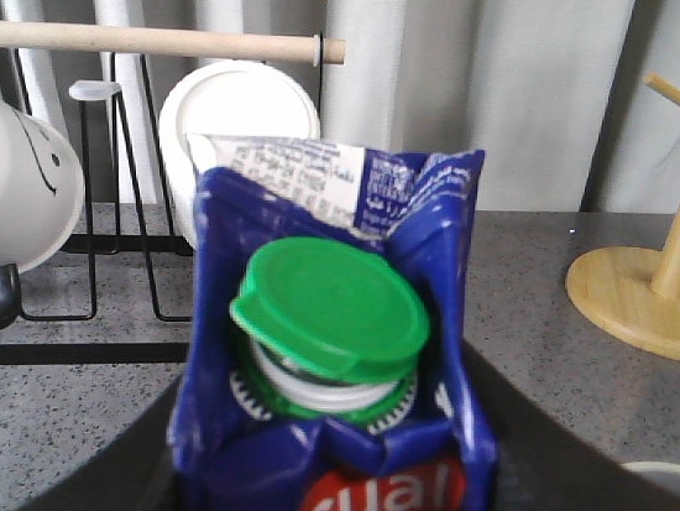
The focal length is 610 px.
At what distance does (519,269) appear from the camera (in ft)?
1.563

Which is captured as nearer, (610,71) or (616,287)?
(616,287)

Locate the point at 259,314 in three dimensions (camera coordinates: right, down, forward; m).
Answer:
(-0.011, 0.008, 0.087)

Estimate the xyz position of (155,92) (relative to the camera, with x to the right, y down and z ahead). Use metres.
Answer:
(-0.145, -0.128, 0.477)

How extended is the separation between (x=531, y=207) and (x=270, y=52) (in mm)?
322

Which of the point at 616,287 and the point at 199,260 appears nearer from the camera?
the point at 199,260

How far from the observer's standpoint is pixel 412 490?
94 millimetres

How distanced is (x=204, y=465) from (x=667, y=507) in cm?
5.2

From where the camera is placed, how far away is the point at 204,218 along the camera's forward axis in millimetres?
106

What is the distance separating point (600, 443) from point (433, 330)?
28.3 centimetres

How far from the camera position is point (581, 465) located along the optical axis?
0.073m

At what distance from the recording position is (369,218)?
12.3 cm

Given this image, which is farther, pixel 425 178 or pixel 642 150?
pixel 642 150

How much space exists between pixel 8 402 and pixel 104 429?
5.8 centimetres

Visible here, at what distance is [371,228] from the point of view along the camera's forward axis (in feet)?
0.403

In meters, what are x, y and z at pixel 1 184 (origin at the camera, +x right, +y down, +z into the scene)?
(-0.148, -0.031, 0.271)

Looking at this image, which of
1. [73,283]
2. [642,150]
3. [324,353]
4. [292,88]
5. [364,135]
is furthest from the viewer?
[642,150]

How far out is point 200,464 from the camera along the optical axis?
77mm

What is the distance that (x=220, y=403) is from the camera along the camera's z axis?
0.089 m

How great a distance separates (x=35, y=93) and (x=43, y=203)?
212 millimetres

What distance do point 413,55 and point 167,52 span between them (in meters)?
0.218

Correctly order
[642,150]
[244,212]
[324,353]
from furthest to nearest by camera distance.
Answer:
[642,150] > [244,212] > [324,353]

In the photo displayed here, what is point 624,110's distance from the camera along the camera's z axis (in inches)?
20.30
